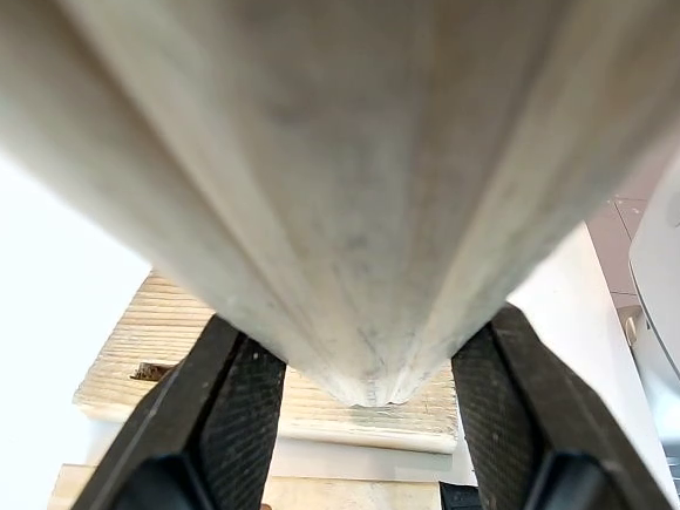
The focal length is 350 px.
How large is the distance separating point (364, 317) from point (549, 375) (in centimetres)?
3.3

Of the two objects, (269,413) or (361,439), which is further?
(361,439)

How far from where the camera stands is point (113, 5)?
3.3cm

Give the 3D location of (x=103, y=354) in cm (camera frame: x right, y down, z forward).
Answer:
(-16.5, 7.0, 25.3)

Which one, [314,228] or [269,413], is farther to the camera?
[269,413]

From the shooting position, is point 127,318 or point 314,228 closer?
point 314,228

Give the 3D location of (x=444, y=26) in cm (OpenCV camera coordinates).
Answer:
(0.9, -2.0, 3.2)

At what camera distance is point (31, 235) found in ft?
1.305

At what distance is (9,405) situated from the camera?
263mm

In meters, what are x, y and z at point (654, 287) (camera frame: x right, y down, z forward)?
(0.206, 0.021, 0.223)

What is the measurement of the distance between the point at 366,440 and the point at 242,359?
0.181 meters

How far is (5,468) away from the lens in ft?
0.760

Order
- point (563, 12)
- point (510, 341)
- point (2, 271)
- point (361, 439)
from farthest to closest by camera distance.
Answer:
point (2, 271), point (361, 439), point (510, 341), point (563, 12)

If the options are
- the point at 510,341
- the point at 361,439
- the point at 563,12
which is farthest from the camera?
the point at 361,439

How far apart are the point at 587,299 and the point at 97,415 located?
0.379 meters

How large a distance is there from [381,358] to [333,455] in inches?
7.04

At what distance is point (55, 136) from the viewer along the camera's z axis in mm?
41

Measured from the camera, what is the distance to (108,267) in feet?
1.168

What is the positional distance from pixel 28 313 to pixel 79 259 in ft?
0.216

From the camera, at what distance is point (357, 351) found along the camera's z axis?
0.072 meters

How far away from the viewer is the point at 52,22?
3.4cm

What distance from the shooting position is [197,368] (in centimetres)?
6.3

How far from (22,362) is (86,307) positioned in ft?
0.194
